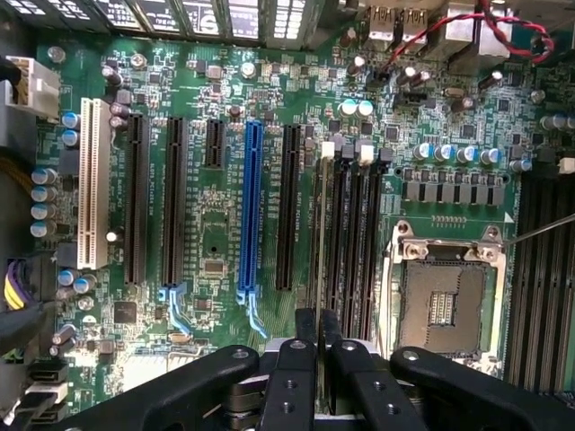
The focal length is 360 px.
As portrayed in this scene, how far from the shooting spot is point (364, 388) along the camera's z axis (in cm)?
8.5

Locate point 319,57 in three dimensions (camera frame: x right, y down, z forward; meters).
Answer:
(0.018, -0.090, 0.195)

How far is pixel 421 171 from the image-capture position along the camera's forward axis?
0.669 feet

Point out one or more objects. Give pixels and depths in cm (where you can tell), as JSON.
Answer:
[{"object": "ram", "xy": [321, 233]}, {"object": "square metal CPU socket", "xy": [442, 304], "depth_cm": 21.0}, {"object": "motherboard", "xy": [207, 243], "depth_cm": 19.6}]

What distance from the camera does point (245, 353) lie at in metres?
0.103

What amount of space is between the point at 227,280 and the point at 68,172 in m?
0.101

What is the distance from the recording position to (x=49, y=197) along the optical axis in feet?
0.597

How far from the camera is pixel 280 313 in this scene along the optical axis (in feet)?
0.662

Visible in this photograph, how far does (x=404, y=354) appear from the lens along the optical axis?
0.104 metres

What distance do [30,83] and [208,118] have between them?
0.082 m

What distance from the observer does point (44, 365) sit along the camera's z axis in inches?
7.38

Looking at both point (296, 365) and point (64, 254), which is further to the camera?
point (64, 254)

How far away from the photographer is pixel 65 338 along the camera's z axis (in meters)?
0.183

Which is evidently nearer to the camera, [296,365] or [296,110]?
[296,365]

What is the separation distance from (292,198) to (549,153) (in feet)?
0.505

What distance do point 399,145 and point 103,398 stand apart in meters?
0.220

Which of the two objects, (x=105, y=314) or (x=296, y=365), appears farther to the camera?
(x=105, y=314)

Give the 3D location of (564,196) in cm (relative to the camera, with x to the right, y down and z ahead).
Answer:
(16.6, -1.4, 20.9)
